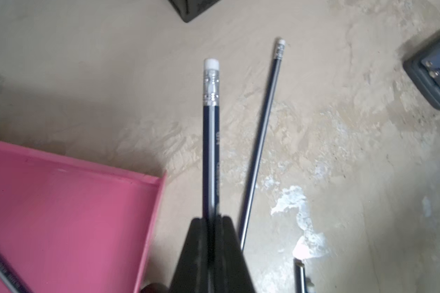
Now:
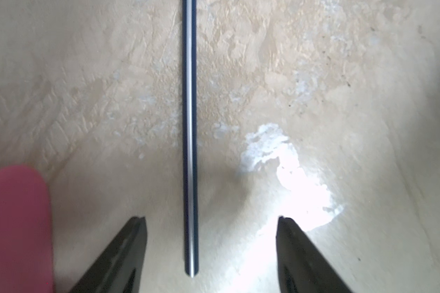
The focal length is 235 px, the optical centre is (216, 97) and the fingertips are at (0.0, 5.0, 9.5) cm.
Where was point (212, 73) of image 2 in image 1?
[271, 148]
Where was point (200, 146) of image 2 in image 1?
[256, 188]
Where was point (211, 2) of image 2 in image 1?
[278, 110]
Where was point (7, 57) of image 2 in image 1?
[162, 107]
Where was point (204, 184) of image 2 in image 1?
[253, 211]
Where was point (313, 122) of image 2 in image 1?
[321, 192]
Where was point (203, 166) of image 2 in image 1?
[255, 200]
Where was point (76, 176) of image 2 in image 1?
[181, 185]
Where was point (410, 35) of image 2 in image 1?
[381, 158]
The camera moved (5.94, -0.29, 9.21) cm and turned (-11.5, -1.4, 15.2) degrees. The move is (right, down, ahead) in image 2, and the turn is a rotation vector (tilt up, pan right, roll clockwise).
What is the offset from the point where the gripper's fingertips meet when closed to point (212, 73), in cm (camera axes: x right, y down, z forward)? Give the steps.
In image 1: (271, 148)
Lens distortion: small
Corrected for the turn = (271, 148) rotated by (11.5, 1.4, -15.2) degrees = (281, 84)
Parallax in x = 281 - 212 = 69 px
Pixels from centre = 281 - 216 = 65 px
Depth = (focal length * move right - pixels from centre * move ahead) / parallax = (235 * 5.94 - 65 * 9.21) / 69 = (1395.9 - 598.65) / 69 = 797.25 / 69 = 11.6 cm
Right of the camera = (x - centre x) * depth / focal length = (212 - 216) * 11.6 / 235 = -0.2 cm
Down from the camera = (y - centre y) * depth / focal length = (73 - 97) * 11.6 / 235 = -1.2 cm
From the fingertips = (right, down, depth) - fingertips = (-0.2, -1.2, 11.6) - (0.0, 5.0, 9.5) = (-0.2, -6.2, 2.1) cm
If I closed now, would that point be between the fingertips? no
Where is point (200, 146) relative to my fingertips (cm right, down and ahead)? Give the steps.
In image 1: (256, 188)
Lens distortion: small
Corrected for the turn = (256, 188) rotated by (11.5, 1.4, -15.2) degrees = (275, 124)
Parallax in x = 275 - 200 = 75 px
Pixels from centre = 275 - 216 = 59 px
Depth = (focal length * move right - pixels from centre * move ahead) / parallax = (235 * 5.94 - 59 * 9.21) / 75 = (1395.9 - 543.39) / 75 = 852.51 / 75 = 11.4 cm
Right of the camera ≈ -0.8 cm
Down from the camera ≈ 2.2 cm
From the fingertips = (right, down, depth) - fingertips = (-0.8, 2.2, 11.4) - (0.0, 5.0, 9.5) = (-0.8, -2.8, 1.9) cm
If I closed now, would that point be between the fingertips? no
